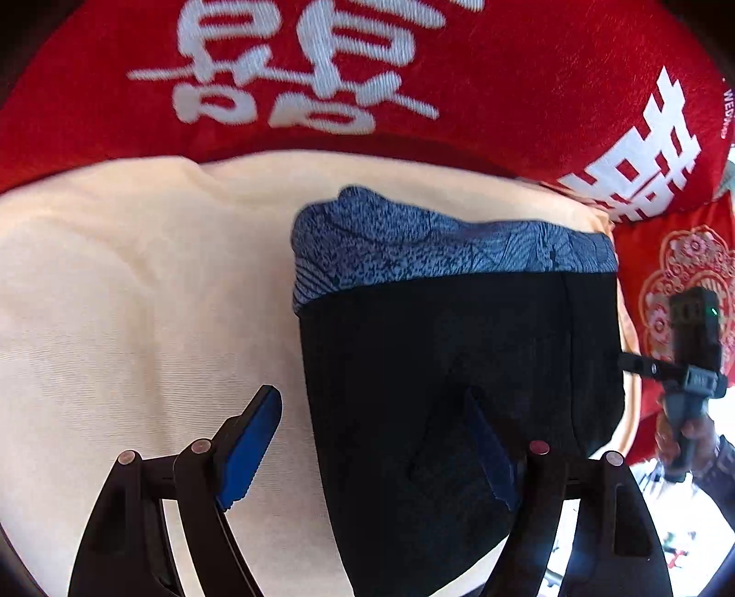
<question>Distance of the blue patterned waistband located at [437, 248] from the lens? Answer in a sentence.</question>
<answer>It's 4.2 inches away.</answer>
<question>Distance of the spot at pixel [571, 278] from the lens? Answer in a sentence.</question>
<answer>That's 6.4 inches.</answer>
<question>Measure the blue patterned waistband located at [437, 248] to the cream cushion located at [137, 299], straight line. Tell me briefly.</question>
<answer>~7.0 inches</answer>
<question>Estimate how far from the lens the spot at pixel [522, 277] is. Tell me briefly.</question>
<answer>Somewhere near 5.4 inches.</answer>
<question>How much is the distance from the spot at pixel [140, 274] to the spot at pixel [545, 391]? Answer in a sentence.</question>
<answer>The distance is about 10.3 inches.</answer>
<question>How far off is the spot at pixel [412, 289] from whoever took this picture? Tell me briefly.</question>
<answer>Approximately 4.0 inches.</answer>
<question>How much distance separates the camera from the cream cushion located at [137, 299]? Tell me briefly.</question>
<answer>Close to 5.4 inches.</answer>
